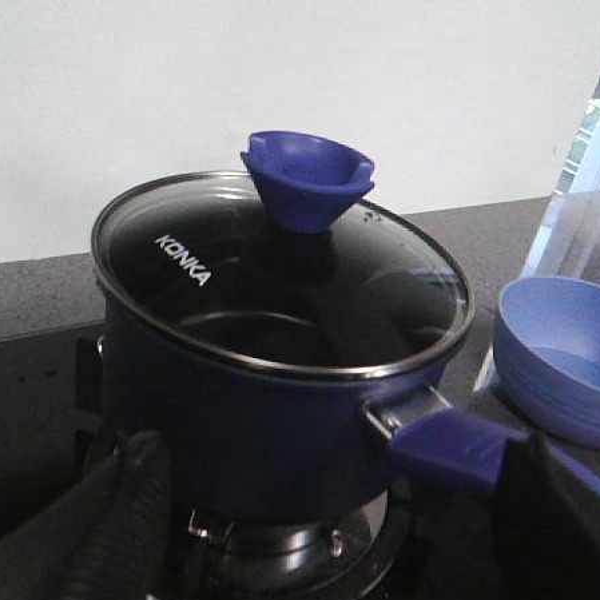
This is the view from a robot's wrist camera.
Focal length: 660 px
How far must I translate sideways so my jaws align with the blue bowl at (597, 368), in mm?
From here, 208 mm to the right.
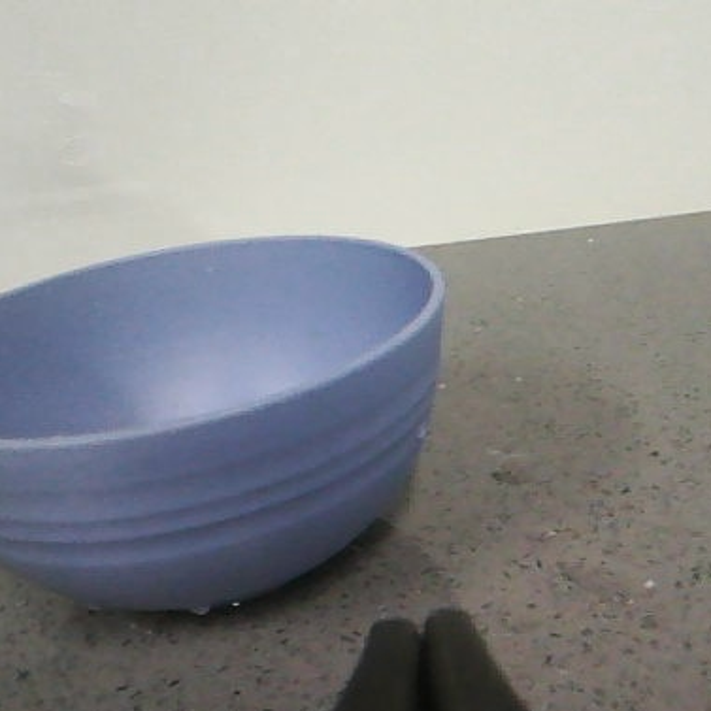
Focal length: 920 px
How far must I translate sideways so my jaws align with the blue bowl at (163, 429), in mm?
From here, 54 mm to the left.
